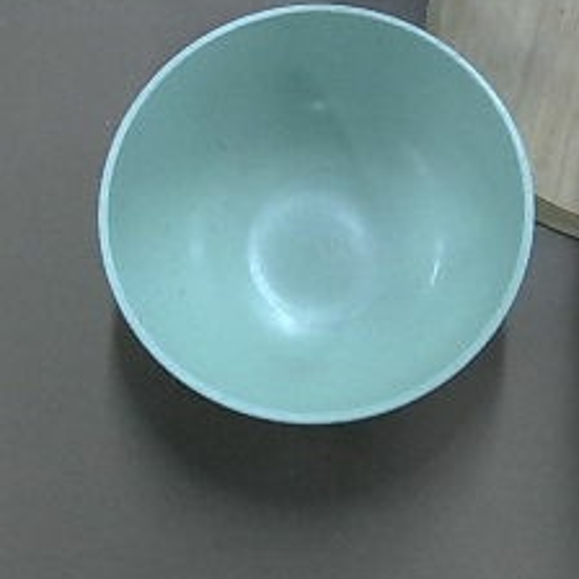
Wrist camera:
Find the true width of the green bowl. (Unit: centimetres)
13.4 cm
